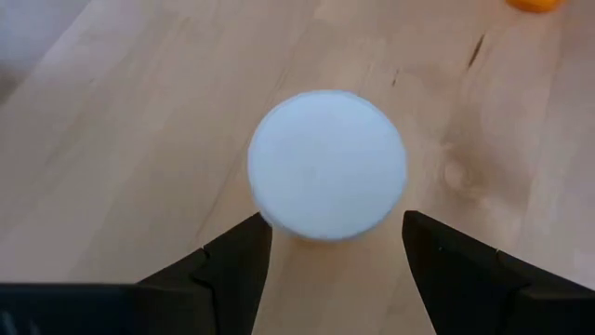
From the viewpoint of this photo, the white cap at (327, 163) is 8 cm away.
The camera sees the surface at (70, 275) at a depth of 13 cm.
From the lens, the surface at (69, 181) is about 15 cm away.
